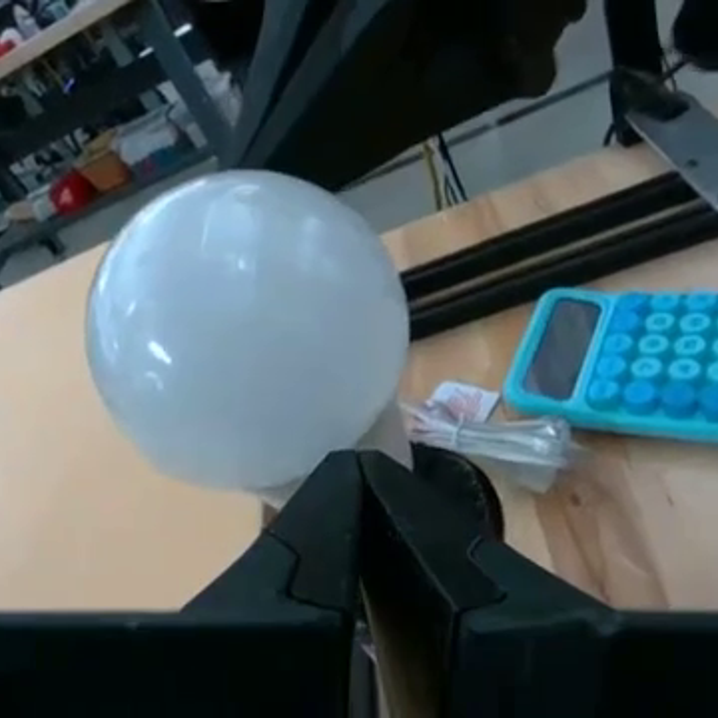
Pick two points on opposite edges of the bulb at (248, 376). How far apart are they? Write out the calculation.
True size ~ 6.0 cm
Opposite edges: (240, 170), (253, 495)
Size in the image = sqrt((253 - 240)**2 + (495 - 170)**2) = 325 px
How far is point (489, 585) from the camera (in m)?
0.062
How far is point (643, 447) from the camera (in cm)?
36.1
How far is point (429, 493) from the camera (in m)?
0.086
